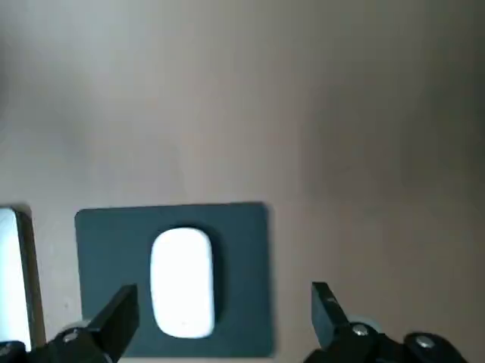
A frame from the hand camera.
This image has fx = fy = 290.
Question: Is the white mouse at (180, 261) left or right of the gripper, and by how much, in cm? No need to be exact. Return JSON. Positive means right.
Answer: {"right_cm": -5}

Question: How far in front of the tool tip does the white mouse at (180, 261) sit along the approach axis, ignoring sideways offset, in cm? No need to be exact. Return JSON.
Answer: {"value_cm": 13}

